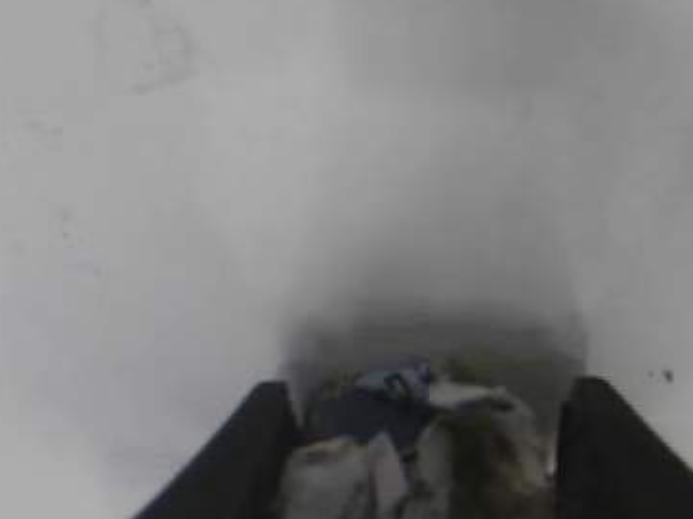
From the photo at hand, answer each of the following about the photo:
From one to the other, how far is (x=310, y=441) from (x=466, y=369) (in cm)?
2.2

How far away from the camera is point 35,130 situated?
4.37 inches

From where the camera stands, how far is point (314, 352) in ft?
0.405

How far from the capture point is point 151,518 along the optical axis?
0.089 m

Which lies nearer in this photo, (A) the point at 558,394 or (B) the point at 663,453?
(B) the point at 663,453

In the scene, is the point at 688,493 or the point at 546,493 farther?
the point at 546,493

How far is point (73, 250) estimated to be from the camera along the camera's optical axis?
0.119 m

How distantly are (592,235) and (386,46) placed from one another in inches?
1.35

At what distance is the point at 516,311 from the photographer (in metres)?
0.118

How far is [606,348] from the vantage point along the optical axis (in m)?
0.120

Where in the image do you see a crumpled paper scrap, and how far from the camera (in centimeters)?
(401, 506), 10.5 centimeters

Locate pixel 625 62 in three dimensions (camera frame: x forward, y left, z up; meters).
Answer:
(0.101, -0.031, 0.022)

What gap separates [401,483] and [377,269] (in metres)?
0.026

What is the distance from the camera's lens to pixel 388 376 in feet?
0.389

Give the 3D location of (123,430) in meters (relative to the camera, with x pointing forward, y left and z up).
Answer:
(0.132, 0.030, -0.023)

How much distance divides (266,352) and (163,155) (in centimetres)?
2.9

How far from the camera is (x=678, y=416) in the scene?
0.124m
